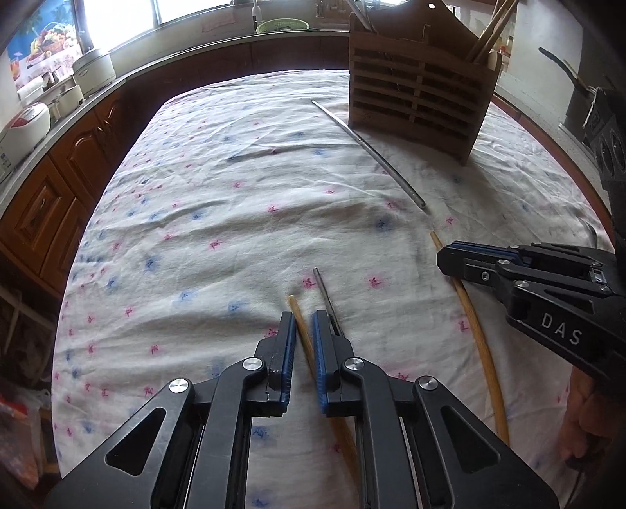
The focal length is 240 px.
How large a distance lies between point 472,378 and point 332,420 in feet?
0.275

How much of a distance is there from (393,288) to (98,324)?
204 mm

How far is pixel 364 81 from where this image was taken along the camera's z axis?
190mm

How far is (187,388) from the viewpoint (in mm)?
63

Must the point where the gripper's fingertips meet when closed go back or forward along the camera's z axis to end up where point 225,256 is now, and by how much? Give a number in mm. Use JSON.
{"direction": "forward", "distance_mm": 21}

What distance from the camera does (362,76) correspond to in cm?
18.6

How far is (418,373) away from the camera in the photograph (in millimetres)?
107

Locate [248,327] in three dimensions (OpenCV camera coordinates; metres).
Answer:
(-0.029, 0.038, 0.126)

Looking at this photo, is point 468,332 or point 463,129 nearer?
point 468,332

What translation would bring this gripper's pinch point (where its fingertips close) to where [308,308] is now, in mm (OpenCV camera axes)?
(4, -7, 0)

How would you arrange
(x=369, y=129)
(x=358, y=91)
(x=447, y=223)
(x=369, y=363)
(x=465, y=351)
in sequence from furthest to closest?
(x=369, y=129) → (x=358, y=91) → (x=447, y=223) → (x=465, y=351) → (x=369, y=363)

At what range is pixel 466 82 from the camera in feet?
0.449

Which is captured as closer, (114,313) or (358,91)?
(114,313)

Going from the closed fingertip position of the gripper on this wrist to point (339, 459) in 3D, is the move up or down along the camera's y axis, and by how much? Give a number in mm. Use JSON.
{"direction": "down", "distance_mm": 63}

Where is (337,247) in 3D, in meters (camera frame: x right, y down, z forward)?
(0.023, -0.006, 0.152)

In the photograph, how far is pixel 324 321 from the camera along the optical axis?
0.360ft

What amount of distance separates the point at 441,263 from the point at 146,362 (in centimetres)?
19.2

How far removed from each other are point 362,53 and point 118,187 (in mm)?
296

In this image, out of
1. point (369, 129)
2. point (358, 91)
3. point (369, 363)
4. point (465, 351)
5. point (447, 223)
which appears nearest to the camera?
point (369, 363)

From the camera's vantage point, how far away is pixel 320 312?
4.64 inches

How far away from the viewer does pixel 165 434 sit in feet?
0.142

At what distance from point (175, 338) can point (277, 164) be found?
16.0 cm

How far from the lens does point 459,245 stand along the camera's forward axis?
130 millimetres

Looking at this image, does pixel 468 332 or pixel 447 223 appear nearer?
pixel 468 332

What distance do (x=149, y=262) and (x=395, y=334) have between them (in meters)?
0.169

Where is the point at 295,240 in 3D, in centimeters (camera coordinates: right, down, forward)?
(-0.4, -1.1, 15.6)

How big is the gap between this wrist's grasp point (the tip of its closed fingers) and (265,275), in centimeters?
3.4
